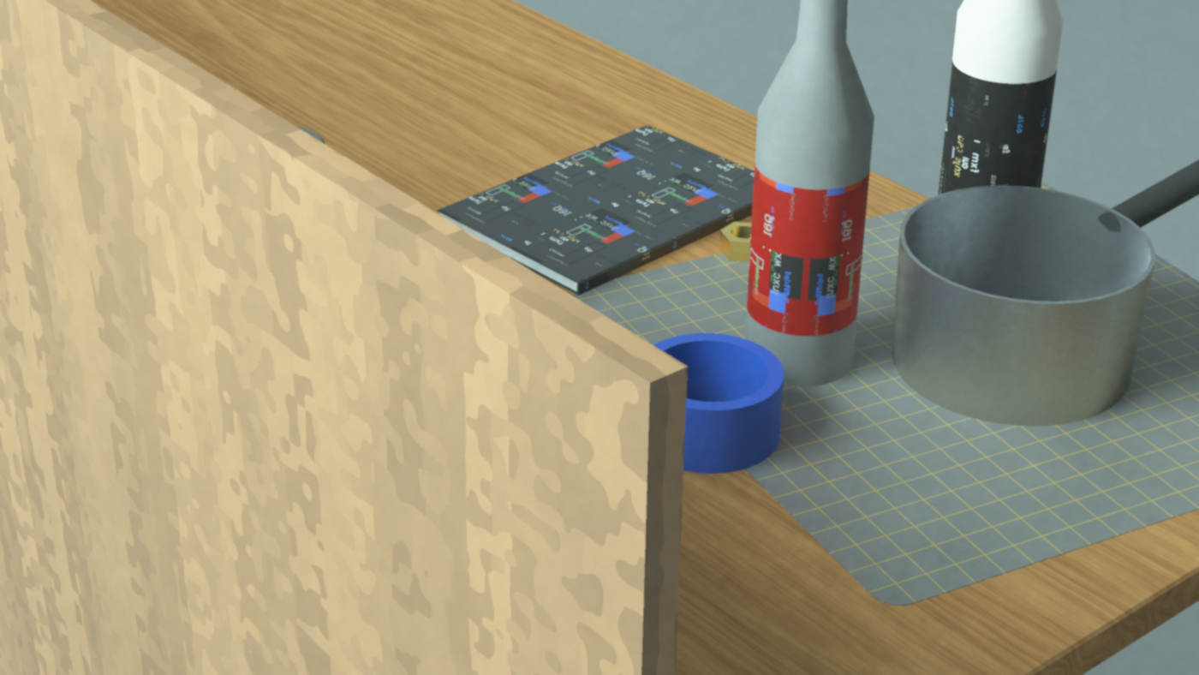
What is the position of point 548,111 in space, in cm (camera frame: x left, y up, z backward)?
(4.4, 19.7, -178.6)

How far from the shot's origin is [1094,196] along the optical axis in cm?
306.3

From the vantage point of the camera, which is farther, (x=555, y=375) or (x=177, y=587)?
(x=177, y=587)

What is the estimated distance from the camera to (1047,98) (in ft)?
4.911

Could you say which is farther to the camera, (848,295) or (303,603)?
(848,295)

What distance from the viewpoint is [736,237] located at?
155.0cm

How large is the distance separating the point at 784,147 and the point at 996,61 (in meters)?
0.238

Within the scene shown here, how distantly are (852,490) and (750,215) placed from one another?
1.246 feet

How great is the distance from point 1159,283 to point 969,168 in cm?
16.8

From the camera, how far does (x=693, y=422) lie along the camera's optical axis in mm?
1291

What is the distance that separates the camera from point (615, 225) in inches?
62.16

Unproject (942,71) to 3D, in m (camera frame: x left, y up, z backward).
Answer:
(-0.580, 0.449, -3.462)

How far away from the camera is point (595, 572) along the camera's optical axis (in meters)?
0.890

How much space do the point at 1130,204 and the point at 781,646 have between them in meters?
0.463

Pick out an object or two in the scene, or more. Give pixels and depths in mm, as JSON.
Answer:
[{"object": "nut", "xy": [736, 241], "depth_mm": 1545}, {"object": "book", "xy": [609, 207], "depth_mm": 1605}]

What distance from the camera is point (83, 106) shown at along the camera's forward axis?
3.809 ft

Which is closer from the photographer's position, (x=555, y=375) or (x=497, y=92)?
(x=555, y=375)

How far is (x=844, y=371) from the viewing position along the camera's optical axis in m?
1.411
